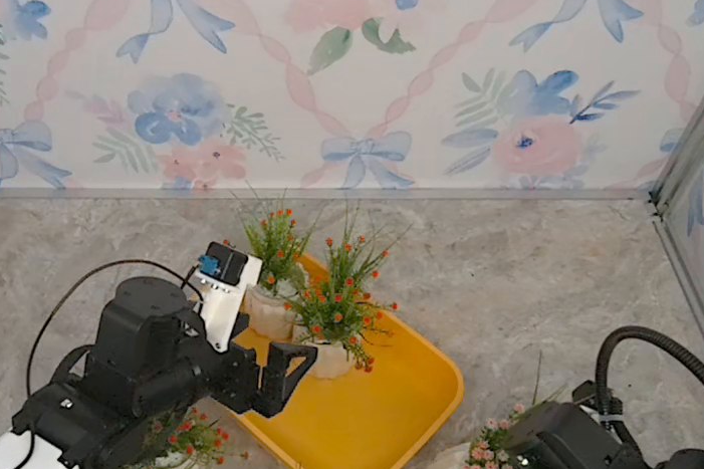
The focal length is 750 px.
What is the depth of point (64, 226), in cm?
118.8
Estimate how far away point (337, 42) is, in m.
1.049
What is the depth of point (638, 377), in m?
1.021
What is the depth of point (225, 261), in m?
0.657
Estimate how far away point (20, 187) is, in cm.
125.2
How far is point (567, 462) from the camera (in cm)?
55.6
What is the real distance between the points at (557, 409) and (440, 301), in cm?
53.0
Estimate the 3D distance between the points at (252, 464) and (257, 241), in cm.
28.3
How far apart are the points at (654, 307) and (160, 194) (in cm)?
78.1
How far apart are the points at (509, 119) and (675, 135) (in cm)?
26.7
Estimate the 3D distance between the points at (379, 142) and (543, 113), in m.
0.253
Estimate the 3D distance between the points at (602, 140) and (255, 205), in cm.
55.7
